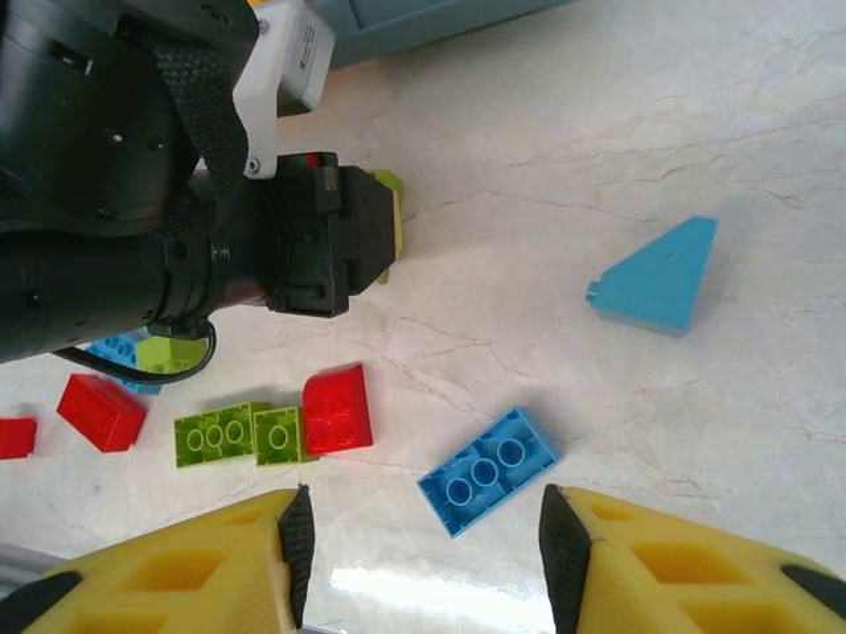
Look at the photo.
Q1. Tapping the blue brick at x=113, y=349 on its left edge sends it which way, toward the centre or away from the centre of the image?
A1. Toward the centre.

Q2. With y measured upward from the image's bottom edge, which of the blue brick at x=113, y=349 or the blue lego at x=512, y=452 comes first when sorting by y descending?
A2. The blue brick.

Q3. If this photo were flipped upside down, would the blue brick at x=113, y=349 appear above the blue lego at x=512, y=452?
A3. No.

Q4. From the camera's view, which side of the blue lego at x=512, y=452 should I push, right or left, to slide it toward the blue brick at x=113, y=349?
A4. Right.

